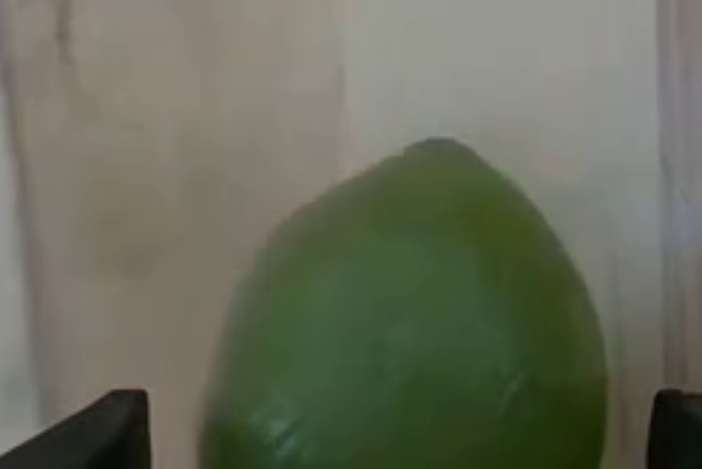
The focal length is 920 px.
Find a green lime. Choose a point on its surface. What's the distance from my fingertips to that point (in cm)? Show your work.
Where the fingertips would meet: at (406, 427), depth ≈ 11.0 cm
Green lime: at (405, 407), depth ≈ 9.5 cm
Ahead = object depth − fingertip depth = 9.5 − 11.0 = -1.5 cm
Right of the fingertips ≈ -0.1 cm
Down from the fingertips ≈ -0.5 cm
Total distance = √(ahead² + right² + down²) = √((-1.5)² + (-0.1)² + (-0.5)²) = 1.6 cm
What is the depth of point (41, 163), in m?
0.144
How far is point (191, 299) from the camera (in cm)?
14.0
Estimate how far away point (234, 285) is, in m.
0.139
